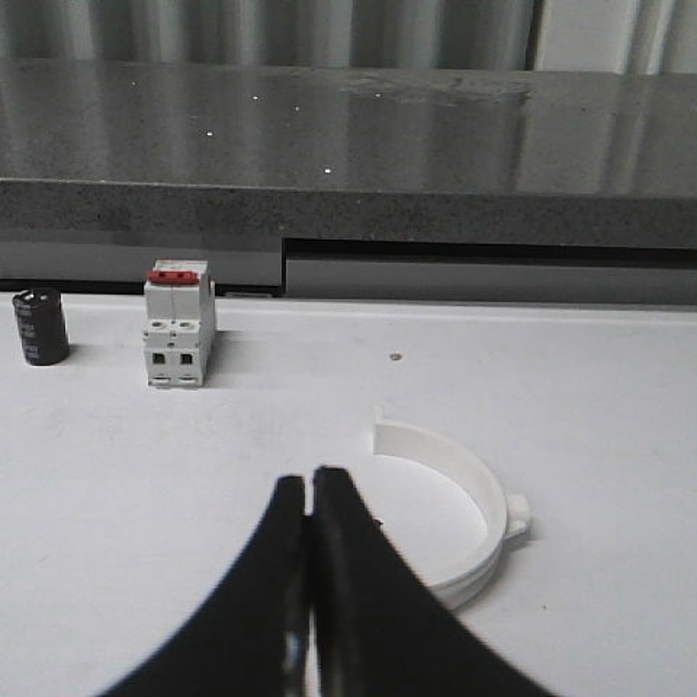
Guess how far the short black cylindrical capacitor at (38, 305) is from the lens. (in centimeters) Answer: 47.0 centimeters
